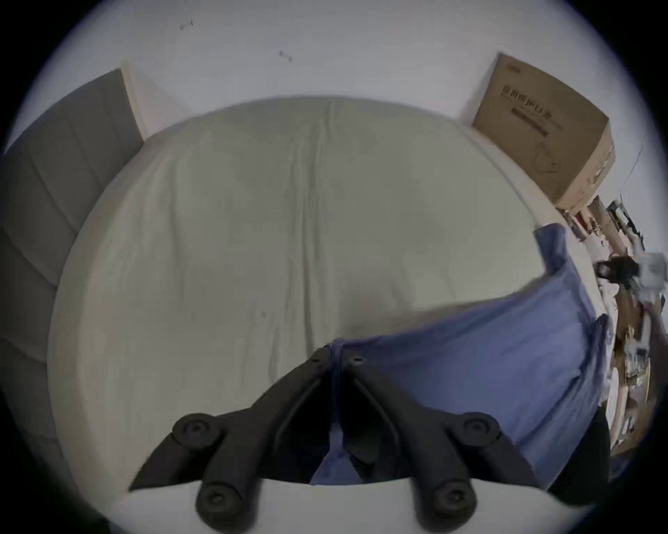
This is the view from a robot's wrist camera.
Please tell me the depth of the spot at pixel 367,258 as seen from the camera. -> 0.183 m
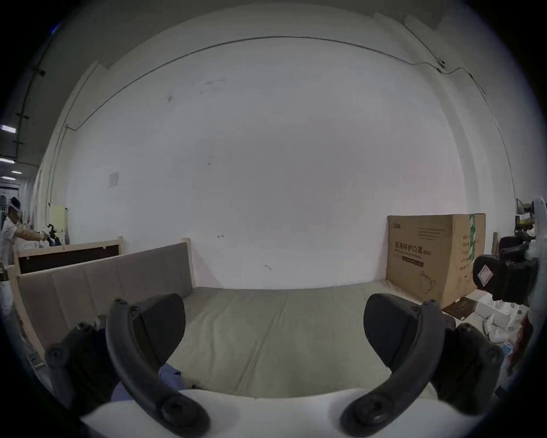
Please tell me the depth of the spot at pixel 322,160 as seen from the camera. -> 1.078 m
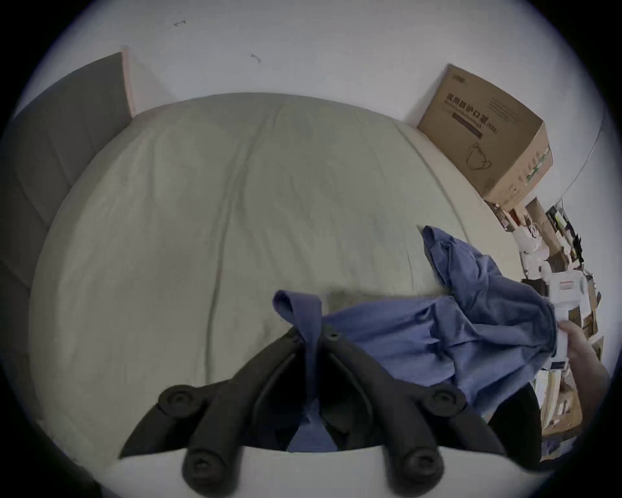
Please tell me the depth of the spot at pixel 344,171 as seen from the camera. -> 0.329 m
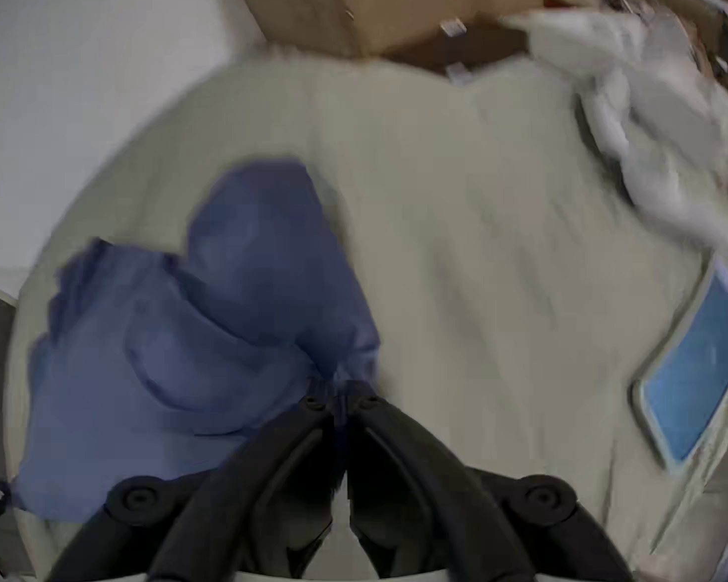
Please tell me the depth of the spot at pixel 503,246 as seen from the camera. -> 0.153 m
